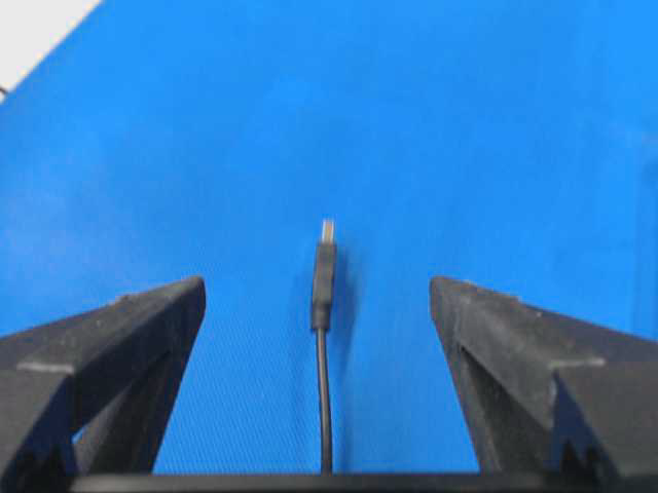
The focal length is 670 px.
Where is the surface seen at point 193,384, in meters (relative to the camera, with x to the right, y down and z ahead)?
(-0.045, 0.044, 0.229)

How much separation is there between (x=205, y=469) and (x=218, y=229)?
0.097 m

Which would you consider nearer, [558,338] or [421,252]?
[558,338]

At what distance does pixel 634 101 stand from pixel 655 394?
30.7 centimetres

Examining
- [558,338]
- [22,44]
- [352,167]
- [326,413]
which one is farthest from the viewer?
[22,44]

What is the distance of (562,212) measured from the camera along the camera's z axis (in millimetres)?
292

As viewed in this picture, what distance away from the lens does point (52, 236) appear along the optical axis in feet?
0.847

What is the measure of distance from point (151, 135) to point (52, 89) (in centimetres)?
5.4

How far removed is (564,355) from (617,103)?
0.960 ft

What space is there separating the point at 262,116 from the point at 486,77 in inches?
4.75

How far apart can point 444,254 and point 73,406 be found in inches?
8.06

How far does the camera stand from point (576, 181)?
30.4cm

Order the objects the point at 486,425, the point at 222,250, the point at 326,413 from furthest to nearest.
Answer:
the point at 222,250 > the point at 326,413 > the point at 486,425

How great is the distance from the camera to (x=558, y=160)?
311mm

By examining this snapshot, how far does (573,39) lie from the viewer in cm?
37.2

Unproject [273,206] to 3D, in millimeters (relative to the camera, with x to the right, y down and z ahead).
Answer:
(-21, -20, 278)

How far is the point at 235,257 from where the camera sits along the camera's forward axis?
26.1 cm

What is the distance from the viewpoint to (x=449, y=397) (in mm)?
234

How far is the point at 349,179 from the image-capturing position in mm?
292

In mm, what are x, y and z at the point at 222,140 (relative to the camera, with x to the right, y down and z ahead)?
(-46, -52, 298)

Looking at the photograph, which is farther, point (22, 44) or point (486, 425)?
point (22, 44)

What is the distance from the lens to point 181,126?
0.986 feet

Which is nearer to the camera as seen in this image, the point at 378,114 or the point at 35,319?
the point at 35,319
